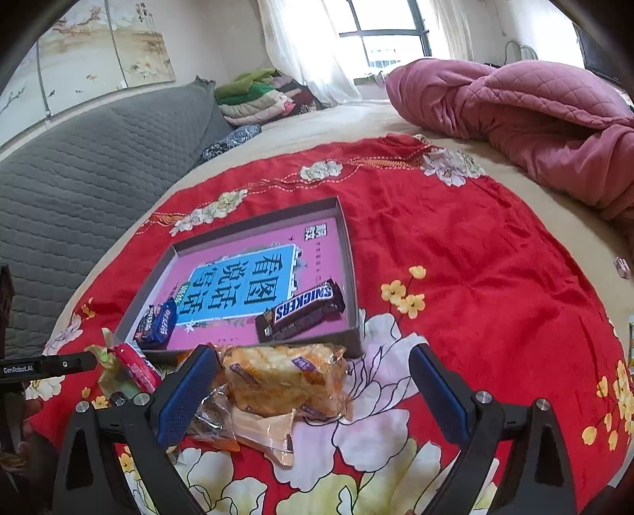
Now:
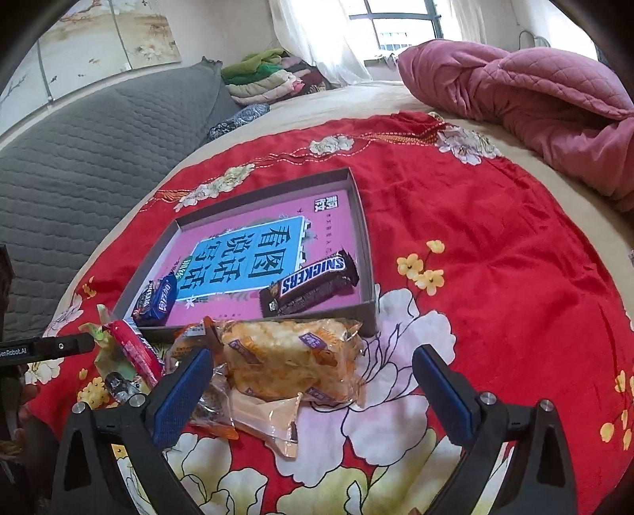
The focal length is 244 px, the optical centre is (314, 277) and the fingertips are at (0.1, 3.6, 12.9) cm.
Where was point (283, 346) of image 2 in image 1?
[278, 369]
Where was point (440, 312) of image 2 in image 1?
[419, 334]
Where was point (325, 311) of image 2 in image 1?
[314, 337]
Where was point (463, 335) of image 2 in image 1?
[441, 355]
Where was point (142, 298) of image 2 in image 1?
[143, 322]
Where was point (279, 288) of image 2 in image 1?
[273, 315]
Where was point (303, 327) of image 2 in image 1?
[295, 352]
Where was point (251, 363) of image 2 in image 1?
[250, 384]
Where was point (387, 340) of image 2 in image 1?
[371, 361]
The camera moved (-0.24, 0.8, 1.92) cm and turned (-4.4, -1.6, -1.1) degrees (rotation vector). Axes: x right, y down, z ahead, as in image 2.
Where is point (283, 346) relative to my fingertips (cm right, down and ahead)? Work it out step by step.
Match in image 1: (278, 369)
Lens distortion: small
Without the rotation = (278, 369) rotated by (4.4, 1.6, 1.1) degrees = (284, 347)
Shift in x = 284 - 283 = 1 px, too small to triangulate
Depth ~ 12.7 cm
Right of the camera = (x - centre x) * depth / focal length = (283 - 314) * 12.7 / 244 = -1.6 cm
Down from the camera = (y - centre y) * depth / focal length = (346 - 277) * 12.7 / 244 = 3.6 cm
From the fingertips = (right, down, depth) - fingertips = (-1.6, 3.6, 12.7) - (0.1, 3.6, 12.9) = (-1.7, 0.0, -0.2) cm
Between the fingers? yes
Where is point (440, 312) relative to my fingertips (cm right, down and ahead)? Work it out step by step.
Match in image 1: (419, 334)
Lens distortion: too large to triangulate
Depth ~ 15.3 cm
Right of the camera ~ 8.8 cm
Down from the camera ~ 2.4 cm
From the fingertips = (right, down, depth) - fingertips = (8.8, 2.4, 15.3) - (0.1, 3.6, 12.9) = (8.7, -1.2, 2.4) cm
Between the fingers? no
